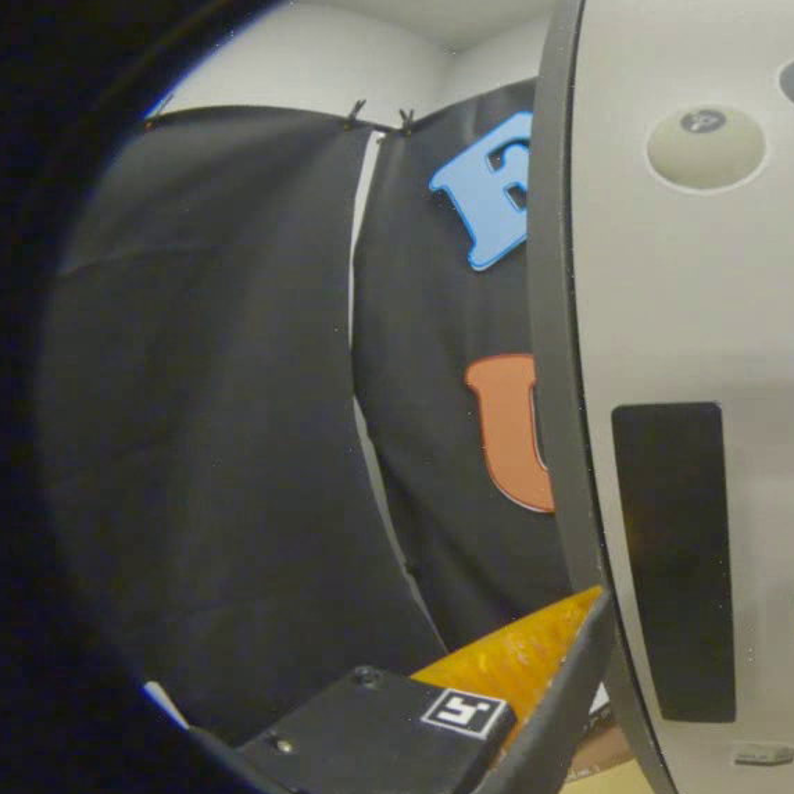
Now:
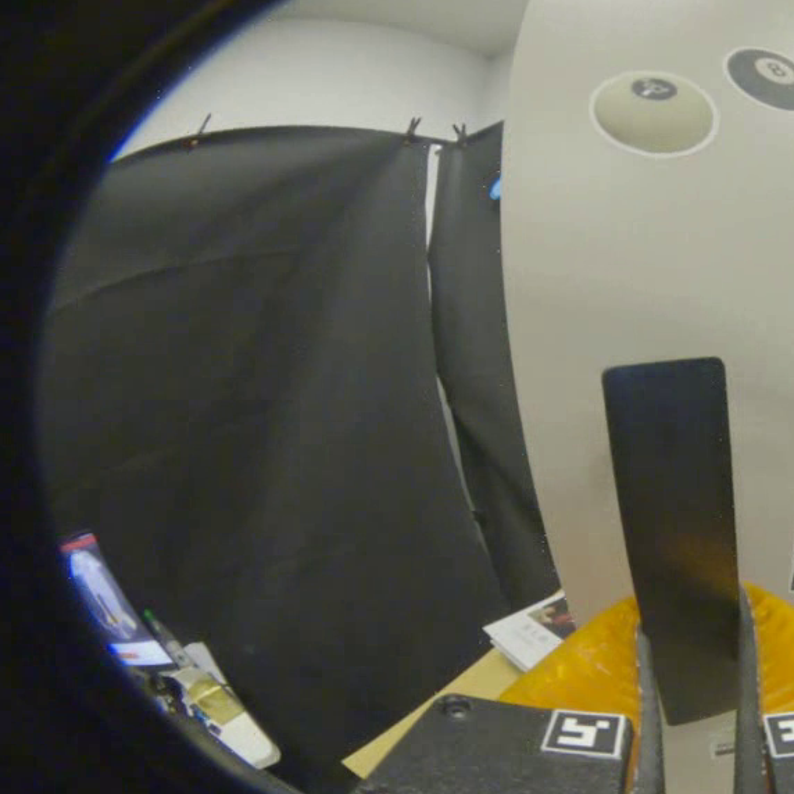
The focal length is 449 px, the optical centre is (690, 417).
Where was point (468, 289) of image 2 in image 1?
[406, 295]
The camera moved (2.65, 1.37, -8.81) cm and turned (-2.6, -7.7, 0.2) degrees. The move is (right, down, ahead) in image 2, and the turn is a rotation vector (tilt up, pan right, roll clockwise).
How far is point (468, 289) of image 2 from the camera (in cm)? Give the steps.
Same point in image 1: (406, 295)
Lens distortion: too large to triangulate
Depth ≈ 97.9 cm
